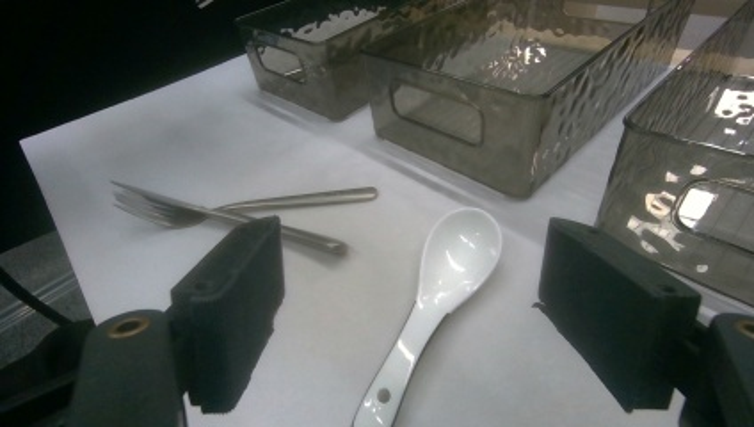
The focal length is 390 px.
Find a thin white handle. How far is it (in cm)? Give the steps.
Position in the image: (381, 404)
Edges: (384, 361), (409, 374)
Apparent span = sqrt((409 - 384)^2 + (374 - 361)^2) = 28 px
Physical span: about 1.3 cm
Distance = focal length * physical span / apparent span = 390 * 1.3 / 28 = 18.1 cm
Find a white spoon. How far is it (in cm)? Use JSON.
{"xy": [465, 241], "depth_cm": 23.8}
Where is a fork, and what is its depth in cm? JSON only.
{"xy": [168, 212], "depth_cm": 29.6}
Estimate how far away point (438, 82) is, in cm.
25.3
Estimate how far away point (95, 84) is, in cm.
88.6
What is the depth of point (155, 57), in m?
0.837
